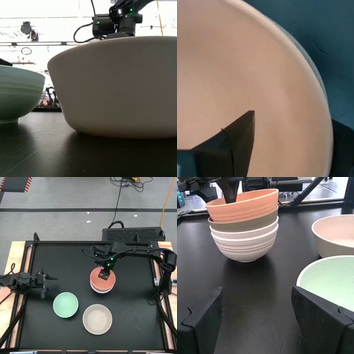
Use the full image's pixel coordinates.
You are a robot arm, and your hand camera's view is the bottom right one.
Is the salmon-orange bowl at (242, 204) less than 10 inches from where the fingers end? yes
